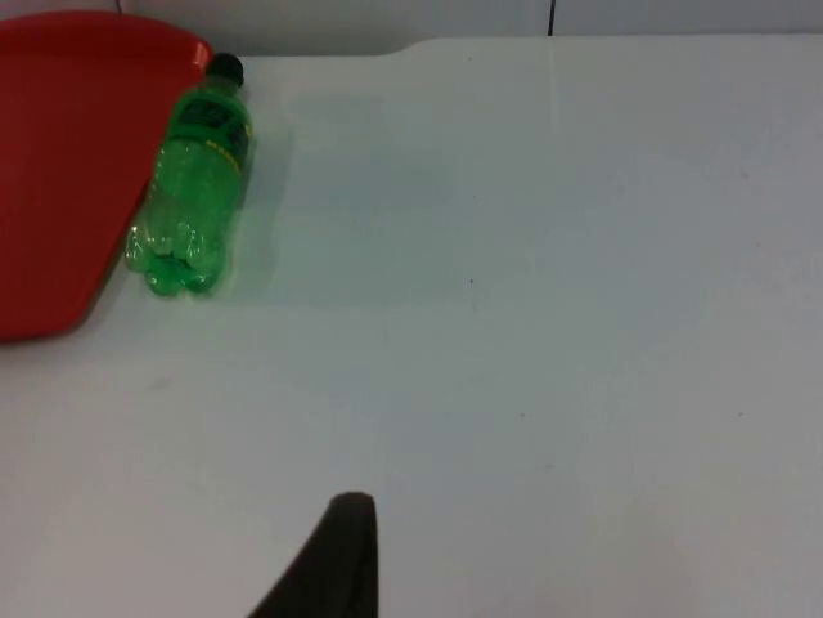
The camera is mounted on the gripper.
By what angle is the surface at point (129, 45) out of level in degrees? 66
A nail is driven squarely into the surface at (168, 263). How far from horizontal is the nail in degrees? 5
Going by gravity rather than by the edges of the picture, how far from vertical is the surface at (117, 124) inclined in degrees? 89
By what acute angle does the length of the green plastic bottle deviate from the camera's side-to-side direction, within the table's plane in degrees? 84
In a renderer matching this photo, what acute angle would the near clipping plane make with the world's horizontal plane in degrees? 42
